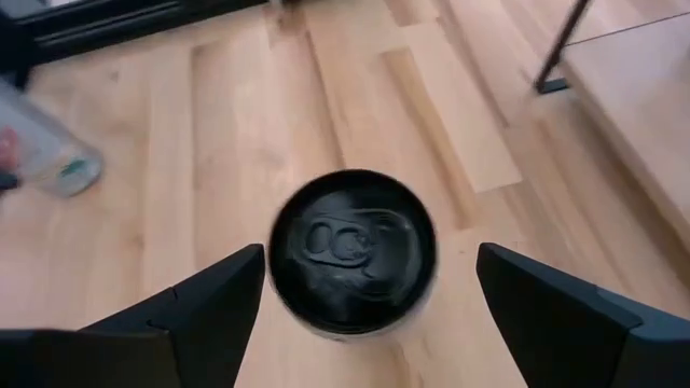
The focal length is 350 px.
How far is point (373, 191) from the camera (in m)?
0.122
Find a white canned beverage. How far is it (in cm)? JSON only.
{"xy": [54, 162], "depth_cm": 29.3}
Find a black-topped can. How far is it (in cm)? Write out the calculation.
Position in the image: (353, 238)
Edges: (352, 170), (352, 338)
Apparent size = 338 - 170 = 168 px
True size ~ 5.6 cm
Depth = focal length * true size / apparent size = 350 * 5.6 / 168 = 11.7 cm
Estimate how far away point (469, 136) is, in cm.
30.2
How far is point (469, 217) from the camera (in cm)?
27.1
